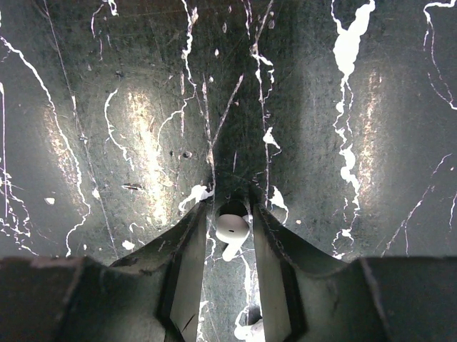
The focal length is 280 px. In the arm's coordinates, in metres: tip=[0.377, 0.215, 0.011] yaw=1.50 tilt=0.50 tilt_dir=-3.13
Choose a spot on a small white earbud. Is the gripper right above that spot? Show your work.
Small white earbud: at (232, 228)
Going straight down, the gripper lands at: (227, 210)
Offset right in the image ~ 0.003 m
Offset up in the image ~ -0.008 m
Image right, in the arm's axes = (cos(yaw), sin(yaw)) = (cos(1.50), sin(1.50)) = (0.071, 0.997)
Image up, in the arm's axes = (-sin(yaw), cos(yaw)) = (-0.997, 0.071)
Move = offset right * image right + offset up * image up = 0.003 * (0.071, 0.997) + (-0.008) * (-0.997, 0.071) = (0.008, 0.002) m
New position = tip + move = (0.377, 0.215) + (0.008, 0.002) = (0.385, 0.217) m
Length of the move = sqrt(0.008**2 + 0.002**2) = 0.008 m
Lined up (within 0.02 m)? 0.008 < 0.02, so yes
